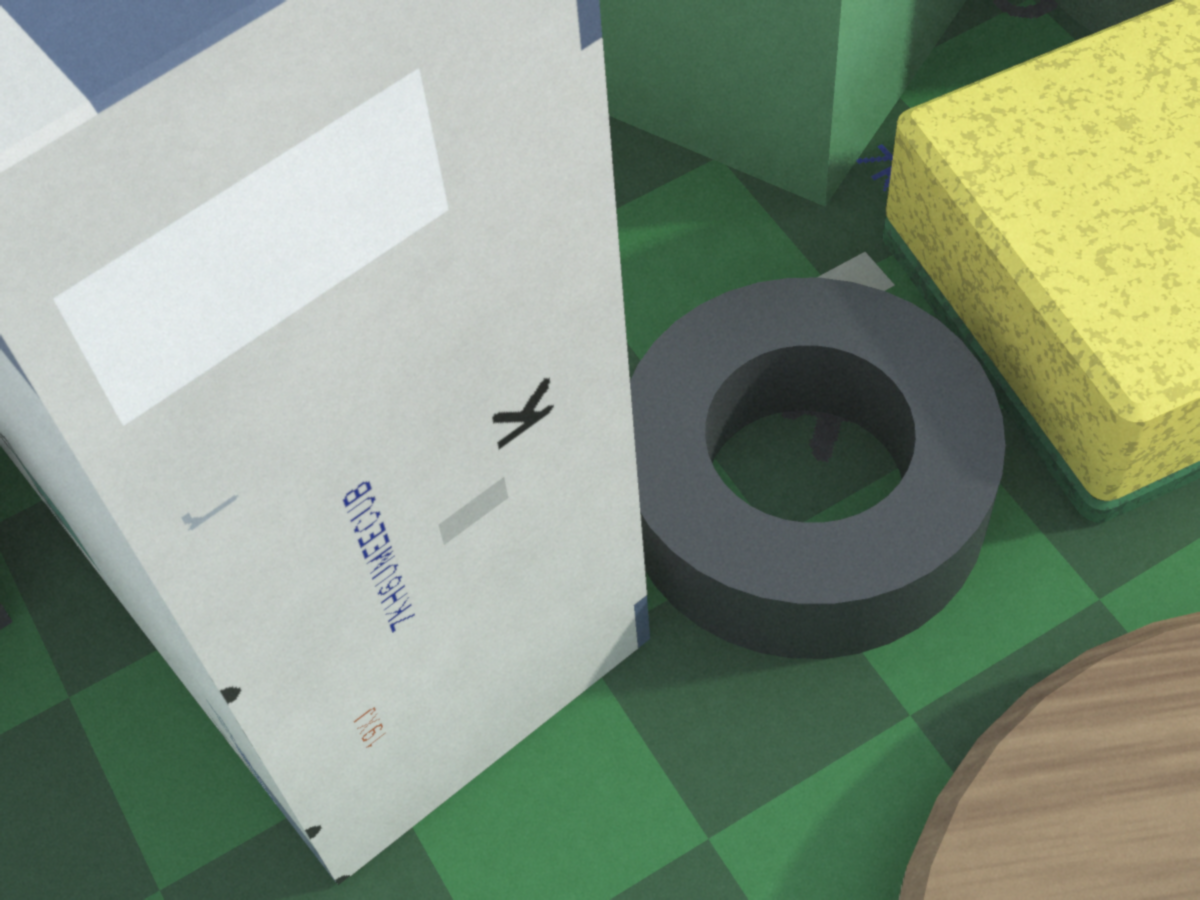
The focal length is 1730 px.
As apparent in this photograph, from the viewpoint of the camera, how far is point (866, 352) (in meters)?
0.271

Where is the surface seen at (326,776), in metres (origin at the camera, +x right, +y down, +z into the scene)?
(-0.035, 0.042, 0.223)

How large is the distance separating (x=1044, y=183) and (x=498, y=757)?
0.122 m

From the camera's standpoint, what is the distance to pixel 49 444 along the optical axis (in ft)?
0.557

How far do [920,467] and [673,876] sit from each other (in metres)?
0.071

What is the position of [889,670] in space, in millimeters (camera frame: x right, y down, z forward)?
(44, 34, 263)

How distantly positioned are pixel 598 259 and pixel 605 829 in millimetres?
103

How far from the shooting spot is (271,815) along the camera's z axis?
25.7 cm

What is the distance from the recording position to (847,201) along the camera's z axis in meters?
0.311

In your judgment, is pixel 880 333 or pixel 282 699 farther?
pixel 880 333

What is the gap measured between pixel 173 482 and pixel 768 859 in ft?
0.404

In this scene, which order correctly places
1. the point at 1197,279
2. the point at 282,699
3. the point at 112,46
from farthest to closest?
the point at 1197,279 > the point at 282,699 > the point at 112,46

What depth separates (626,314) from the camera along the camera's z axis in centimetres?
30.1

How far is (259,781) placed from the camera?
25.6cm

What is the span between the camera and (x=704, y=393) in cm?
26.9

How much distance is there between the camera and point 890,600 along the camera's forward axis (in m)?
0.252

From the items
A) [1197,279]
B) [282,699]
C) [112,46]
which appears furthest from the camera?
[1197,279]

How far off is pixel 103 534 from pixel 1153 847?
0.468ft

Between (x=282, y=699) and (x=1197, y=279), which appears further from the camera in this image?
(x=1197, y=279)

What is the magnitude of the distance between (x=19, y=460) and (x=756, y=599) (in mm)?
114

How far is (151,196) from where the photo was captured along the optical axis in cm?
13.4

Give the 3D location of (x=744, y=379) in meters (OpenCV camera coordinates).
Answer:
(0.023, -0.011, 0.275)

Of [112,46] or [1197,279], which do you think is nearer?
[112,46]
